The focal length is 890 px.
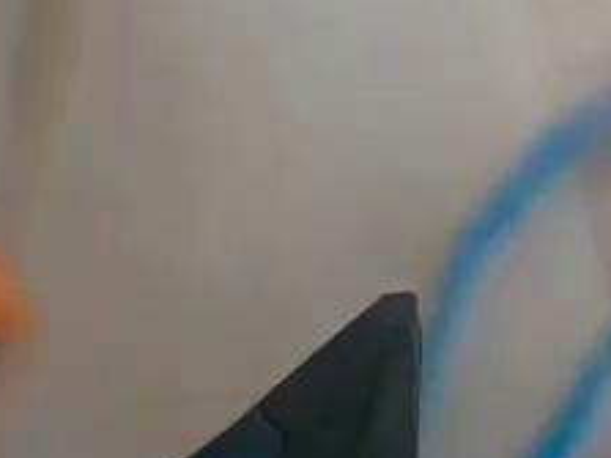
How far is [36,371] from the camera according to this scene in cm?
13.7

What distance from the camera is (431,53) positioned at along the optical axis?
159 mm

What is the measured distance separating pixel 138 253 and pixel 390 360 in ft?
0.23

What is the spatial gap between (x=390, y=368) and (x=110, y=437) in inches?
2.31

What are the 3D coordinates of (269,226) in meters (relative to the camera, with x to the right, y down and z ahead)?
(-0.005, -0.001, 0.144)

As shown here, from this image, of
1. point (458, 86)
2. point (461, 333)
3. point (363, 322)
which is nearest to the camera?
point (363, 322)

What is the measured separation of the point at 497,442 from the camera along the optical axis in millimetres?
119

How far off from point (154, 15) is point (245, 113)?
0.106 feet

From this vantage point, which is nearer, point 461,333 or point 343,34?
point 461,333

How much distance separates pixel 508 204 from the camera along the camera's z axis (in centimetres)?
13.9

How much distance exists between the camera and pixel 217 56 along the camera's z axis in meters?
0.17

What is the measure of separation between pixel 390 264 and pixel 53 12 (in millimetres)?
88

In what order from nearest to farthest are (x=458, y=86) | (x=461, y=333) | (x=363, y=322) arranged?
(x=363, y=322) → (x=461, y=333) → (x=458, y=86)

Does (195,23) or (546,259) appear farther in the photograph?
(195,23)

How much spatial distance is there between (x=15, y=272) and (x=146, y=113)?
35mm

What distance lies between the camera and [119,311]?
0.14 m

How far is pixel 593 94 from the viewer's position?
148 millimetres

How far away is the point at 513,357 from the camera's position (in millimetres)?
125

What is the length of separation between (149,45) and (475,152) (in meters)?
0.07

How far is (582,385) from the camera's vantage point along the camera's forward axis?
121mm

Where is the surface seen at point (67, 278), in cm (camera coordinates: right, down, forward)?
(-3.6, 0.7, 14.5)

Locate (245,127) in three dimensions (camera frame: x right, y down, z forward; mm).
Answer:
(-10, -18, 156)
